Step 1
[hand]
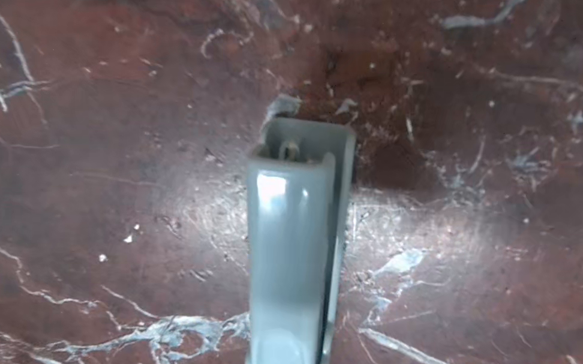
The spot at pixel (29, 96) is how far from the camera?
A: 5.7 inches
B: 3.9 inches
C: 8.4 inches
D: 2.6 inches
A
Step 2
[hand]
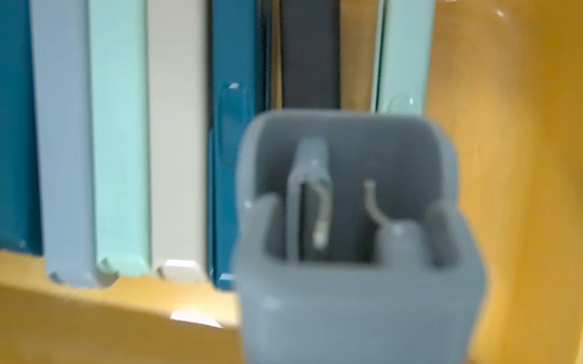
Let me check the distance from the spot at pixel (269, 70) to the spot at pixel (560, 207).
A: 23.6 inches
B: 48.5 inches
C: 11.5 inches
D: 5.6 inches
D
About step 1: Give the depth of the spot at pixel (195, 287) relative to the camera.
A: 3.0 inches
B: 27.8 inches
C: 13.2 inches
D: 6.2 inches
D
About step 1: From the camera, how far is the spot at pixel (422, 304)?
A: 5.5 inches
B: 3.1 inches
A
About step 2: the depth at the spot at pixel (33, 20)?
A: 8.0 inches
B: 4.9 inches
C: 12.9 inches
A
